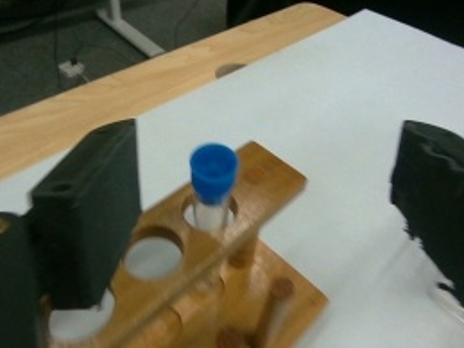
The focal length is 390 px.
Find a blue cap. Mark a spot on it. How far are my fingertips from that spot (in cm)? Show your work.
Where the fingertips would meet: pixel (264, 159), depth ≈ 11.4 cm
Blue cap: pixel (214, 162), depth ≈ 13.3 cm
Forward = object depth - fingertip depth = 13.3 - 11.4 = 1.9 cm
Right of the fingertips ≈ -1.5 cm
Down from the fingertips ≈ 0.2 cm
Straight-line distance = √(forward² + right² + down²) = √(1.9² + (-1.5)² + 0.2²) = 2.4 cm
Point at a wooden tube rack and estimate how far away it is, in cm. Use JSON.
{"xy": [219, 293], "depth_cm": 20.7}
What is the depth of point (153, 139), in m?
0.317
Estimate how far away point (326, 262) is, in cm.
24.4
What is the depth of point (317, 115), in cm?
35.8
